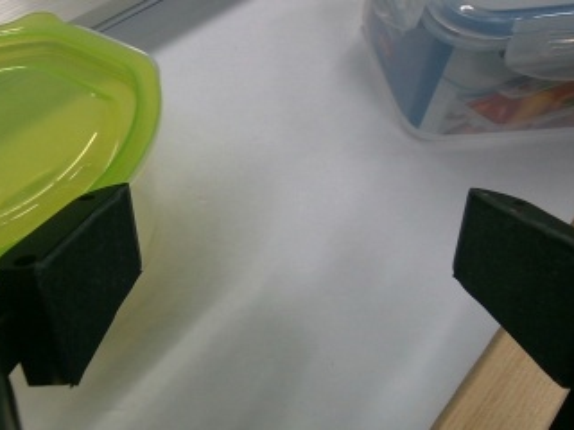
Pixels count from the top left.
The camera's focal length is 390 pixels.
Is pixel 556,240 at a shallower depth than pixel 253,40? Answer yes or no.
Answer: Yes.
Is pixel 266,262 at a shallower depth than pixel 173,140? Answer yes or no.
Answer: Yes.
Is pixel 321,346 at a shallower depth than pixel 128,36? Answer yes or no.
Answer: Yes.
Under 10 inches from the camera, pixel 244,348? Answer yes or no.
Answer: Yes.
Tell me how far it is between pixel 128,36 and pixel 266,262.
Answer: Close to 7.0 inches.
